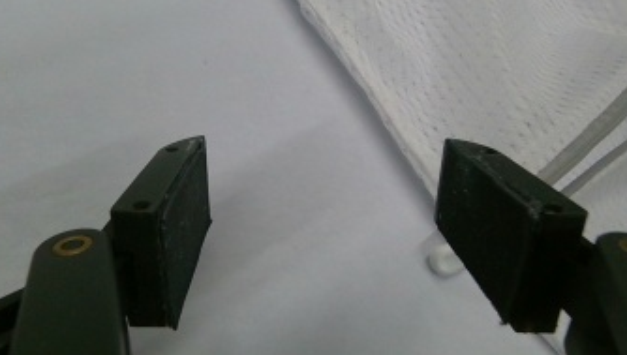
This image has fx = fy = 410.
Estimate, in the real 3D scene, the distance from the spot at x=239, y=335 to the bag at x=507, y=40. I need it in mm. Leave out the unit.
209
What is the depth value of the spot at x=239, y=335 (mm)? Leave out the unit.
127
Let me know the depth of the spot at x=597, y=267. I need it in mm. Leave out the unit.
70
Guess how far the bag at x=507, y=40 is from the lens. I need it in mm. Leave out the unit.
231
how much farther is the spot at x=406, y=284 compared to the spot at x=134, y=262
I need it in mm. Leave out the unit.
83
Which of these is closer to the viewer: the spot at x=599, y=301 or the spot at x=303, y=205?
spot at x=599, y=301
How far is the spot at x=267, y=149 from me, looking through this camera (mm)? Leave out the unit.
154
